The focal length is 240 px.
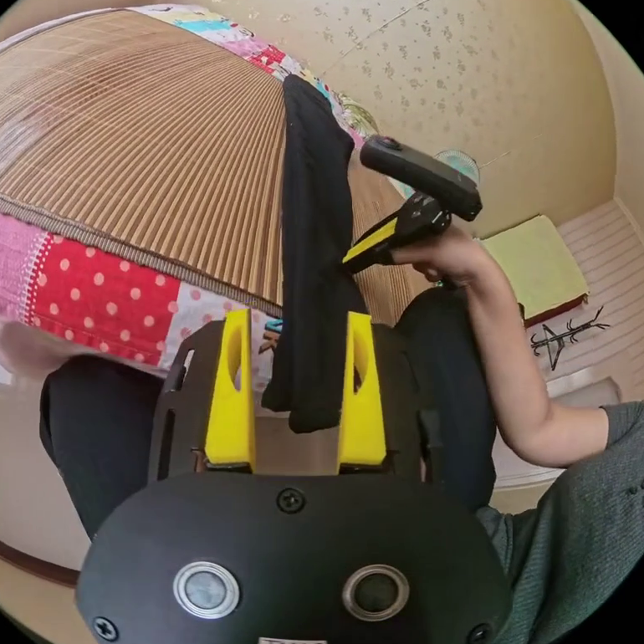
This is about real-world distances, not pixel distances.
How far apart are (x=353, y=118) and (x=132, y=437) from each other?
1.501 meters

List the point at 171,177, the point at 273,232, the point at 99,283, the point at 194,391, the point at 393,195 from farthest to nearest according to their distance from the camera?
the point at 393,195
the point at 273,232
the point at 171,177
the point at 99,283
the point at 194,391

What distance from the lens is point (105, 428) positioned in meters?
0.140

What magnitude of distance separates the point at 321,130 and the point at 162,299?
23.01 inches

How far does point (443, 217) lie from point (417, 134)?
1735mm

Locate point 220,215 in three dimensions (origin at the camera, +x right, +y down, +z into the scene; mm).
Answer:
(-104, -111, 215)

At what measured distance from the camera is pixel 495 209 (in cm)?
176.5

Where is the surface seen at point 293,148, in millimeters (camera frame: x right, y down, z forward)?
(-45, -315, 358)

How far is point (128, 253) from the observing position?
0.443ft

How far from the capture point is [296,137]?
37.8cm

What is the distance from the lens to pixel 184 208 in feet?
0.606

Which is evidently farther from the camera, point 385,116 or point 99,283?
point 385,116

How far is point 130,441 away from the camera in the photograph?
150 millimetres

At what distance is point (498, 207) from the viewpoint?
1730mm

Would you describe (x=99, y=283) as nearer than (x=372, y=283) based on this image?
Yes

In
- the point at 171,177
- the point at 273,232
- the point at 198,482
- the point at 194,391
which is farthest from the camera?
the point at 273,232

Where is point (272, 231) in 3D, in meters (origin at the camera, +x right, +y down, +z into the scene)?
(-0.059, -0.110, 0.269)

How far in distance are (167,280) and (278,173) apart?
0.269 meters

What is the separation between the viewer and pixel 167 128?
192 mm

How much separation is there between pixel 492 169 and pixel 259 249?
2.237m

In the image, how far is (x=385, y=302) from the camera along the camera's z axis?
1.474 ft

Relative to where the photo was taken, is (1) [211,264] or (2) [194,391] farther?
(1) [211,264]

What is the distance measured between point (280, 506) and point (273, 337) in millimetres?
184
